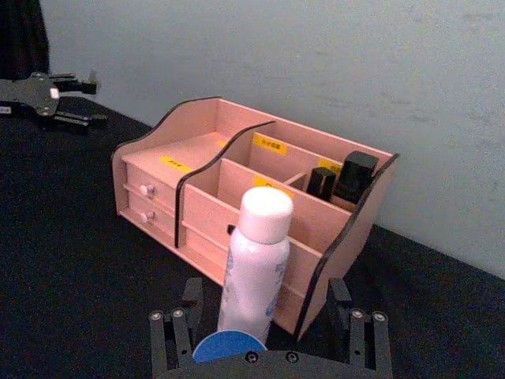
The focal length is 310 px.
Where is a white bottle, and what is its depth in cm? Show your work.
Pixel: (258, 253)
Edge pixels: (228, 255), (284, 269)
Apparent size = √((284 − 228)² + (269 − 255)²) = 58 px
Physical size ≈ 4.2 cm
Depth = focal length × physical size ÷ apparent size = 310 × 4.2 ÷ 58 = 22.4 cm
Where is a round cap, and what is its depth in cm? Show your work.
Pixel: (267, 207)
Edge pixels: (261, 242), (270, 187)
Apparent size = √((270 − 261)² + (242 − 187)²) = 56 px
Physical size ≈ 3.9 cm
Depth = focal length × physical size ÷ apparent size = 310 × 3.9 ÷ 56 = 21.6 cm
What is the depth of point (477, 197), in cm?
40.6
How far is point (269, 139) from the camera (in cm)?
38.6
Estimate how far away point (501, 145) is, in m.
0.374
